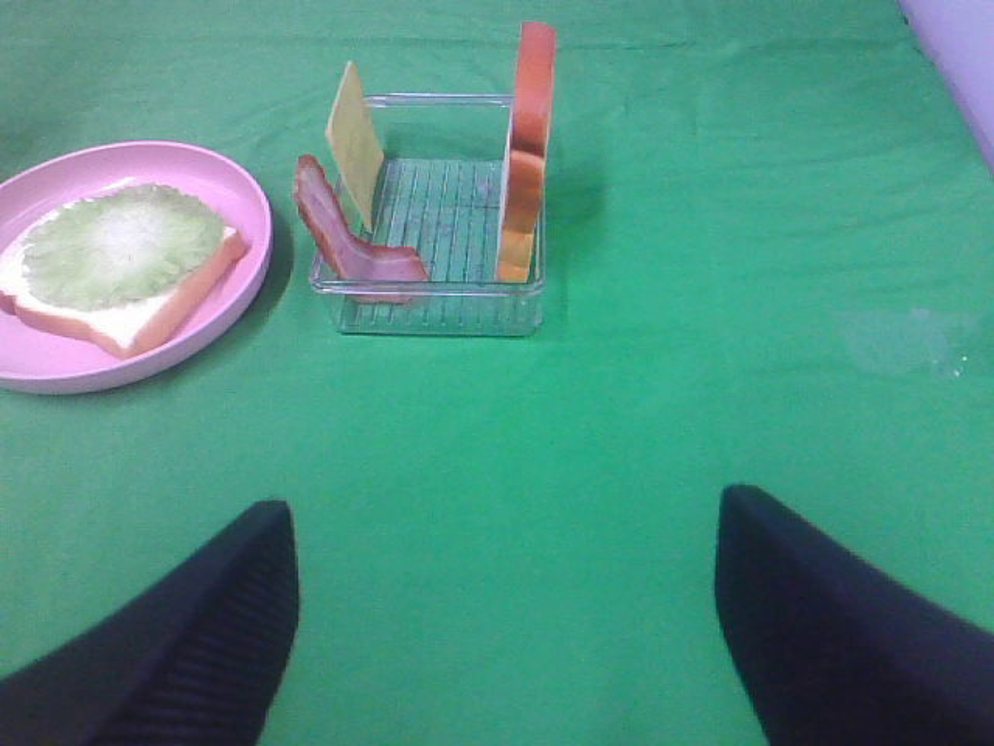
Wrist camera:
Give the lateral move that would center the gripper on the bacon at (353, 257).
Left by 3.3 inches

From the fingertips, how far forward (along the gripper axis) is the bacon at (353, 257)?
About 14.9 inches

